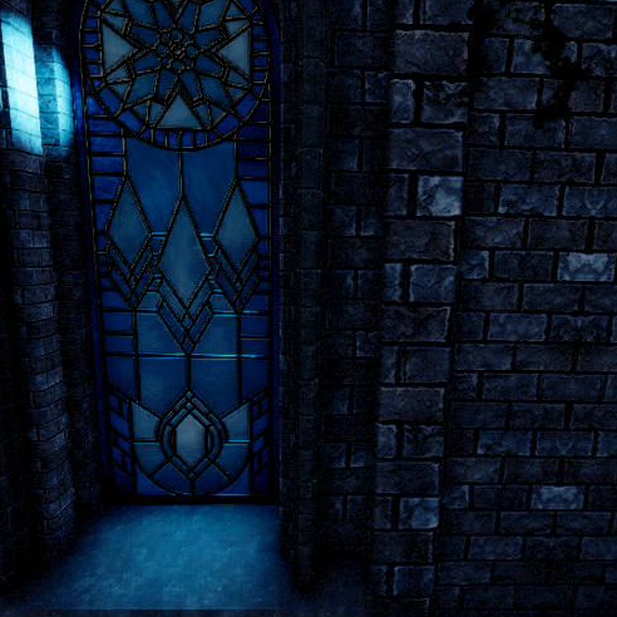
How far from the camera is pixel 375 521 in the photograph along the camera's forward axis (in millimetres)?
2507

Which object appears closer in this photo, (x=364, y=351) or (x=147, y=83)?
(x=364, y=351)

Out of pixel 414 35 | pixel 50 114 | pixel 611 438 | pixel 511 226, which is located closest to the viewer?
pixel 414 35

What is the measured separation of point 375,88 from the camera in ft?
7.11

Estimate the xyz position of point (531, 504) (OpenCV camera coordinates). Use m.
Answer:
(1.46, 1.29, 2.50)

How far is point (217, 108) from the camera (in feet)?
8.59

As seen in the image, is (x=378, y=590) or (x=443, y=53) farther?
(x=378, y=590)

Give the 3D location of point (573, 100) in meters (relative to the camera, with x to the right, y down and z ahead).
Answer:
(1.47, -1.15, 2.10)

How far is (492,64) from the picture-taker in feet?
6.91

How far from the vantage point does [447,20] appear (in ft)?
6.66

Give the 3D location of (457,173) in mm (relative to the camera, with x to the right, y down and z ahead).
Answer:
(824, -741, 2145)

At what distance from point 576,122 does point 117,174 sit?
280 centimetres

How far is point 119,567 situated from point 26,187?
232 cm

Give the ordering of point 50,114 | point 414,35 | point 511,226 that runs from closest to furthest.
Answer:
1. point 414,35
2. point 511,226
3. point 50,114

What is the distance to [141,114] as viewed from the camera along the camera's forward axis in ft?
8.71

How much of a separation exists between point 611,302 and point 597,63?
4.42 ft

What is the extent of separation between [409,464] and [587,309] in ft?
4.72

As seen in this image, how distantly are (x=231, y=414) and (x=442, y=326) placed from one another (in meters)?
1.62

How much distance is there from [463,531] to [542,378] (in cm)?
114

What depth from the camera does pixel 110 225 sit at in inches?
110

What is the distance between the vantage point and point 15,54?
7.39 ft

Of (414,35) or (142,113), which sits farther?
(142,113)

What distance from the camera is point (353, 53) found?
215 centimetres
